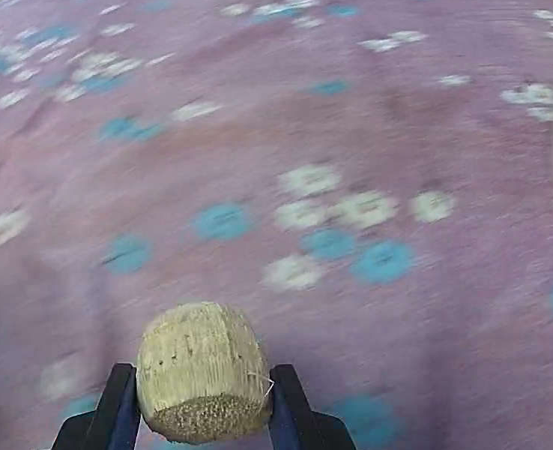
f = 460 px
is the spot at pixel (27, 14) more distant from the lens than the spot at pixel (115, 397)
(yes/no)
yes
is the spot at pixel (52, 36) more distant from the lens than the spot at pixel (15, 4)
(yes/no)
no
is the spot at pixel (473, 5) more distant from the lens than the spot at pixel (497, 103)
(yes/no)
yes
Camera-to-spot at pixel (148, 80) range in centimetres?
31.7 cm
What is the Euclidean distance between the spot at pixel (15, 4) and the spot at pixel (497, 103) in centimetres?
59.6 cm
